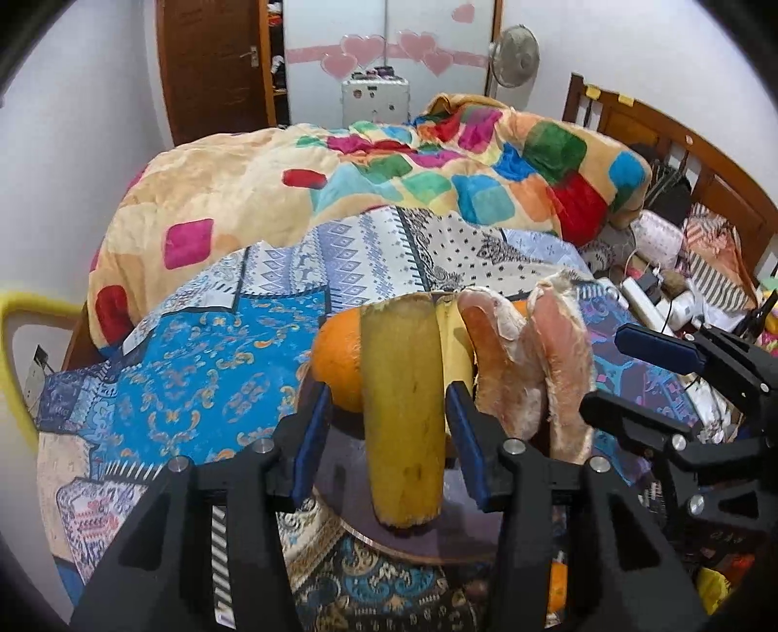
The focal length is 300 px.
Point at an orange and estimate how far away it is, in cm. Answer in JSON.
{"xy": [336, 349], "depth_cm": 15.8}
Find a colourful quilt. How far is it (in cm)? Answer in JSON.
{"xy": [320, 167], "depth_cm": 54.9}
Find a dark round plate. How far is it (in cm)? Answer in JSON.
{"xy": [463, 534], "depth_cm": 12.4}
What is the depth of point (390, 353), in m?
0.119
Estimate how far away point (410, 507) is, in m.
0.111
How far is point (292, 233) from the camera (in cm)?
40.3
